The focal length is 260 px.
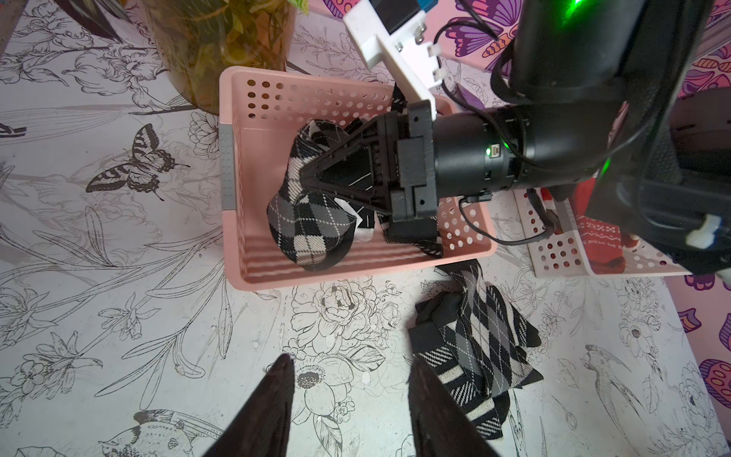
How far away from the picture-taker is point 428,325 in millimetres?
312

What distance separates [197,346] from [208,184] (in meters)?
0.16

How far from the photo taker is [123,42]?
1.012 feet

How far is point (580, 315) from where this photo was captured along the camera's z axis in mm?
439

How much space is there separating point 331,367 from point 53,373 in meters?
0.23

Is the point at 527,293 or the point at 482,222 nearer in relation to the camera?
the point at 482,222

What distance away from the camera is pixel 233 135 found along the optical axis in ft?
0.77

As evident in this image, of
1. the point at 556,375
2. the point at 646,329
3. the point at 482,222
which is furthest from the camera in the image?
the point at 646,329

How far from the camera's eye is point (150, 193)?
272 millimetres

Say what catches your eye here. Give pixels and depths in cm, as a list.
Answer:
- black-and-white argyle sock [308, 229]: 22.1 cm

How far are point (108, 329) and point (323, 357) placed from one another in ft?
0.66

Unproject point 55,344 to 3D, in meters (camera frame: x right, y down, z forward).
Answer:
(-0.250, 0.095, 0.215)

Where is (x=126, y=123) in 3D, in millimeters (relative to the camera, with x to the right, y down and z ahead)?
(-250, -104, 283)

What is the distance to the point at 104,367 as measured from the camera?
0.22m

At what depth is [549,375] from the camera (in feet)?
1.25

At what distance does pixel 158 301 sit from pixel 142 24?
0.33 m

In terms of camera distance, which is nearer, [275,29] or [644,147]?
[644,147]

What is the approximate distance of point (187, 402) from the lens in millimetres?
233
